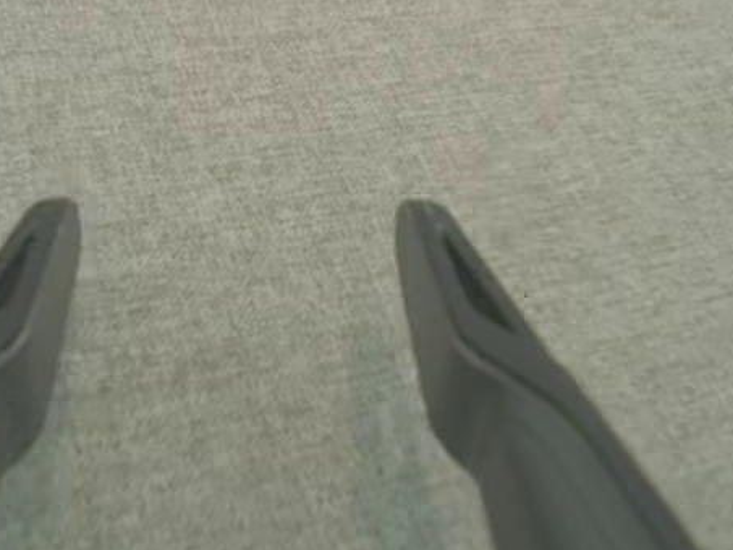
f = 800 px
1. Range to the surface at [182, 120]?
around 128 millimetres
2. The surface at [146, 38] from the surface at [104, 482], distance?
around 80 millimetres
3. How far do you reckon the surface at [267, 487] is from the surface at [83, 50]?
around 80 millimetres
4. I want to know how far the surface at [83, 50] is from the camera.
around 130 millimetres
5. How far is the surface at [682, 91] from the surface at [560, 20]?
around 28 millimetres
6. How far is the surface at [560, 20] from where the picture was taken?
around 173 millimetres
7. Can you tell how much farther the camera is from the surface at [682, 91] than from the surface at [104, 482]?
around 75 millimetres
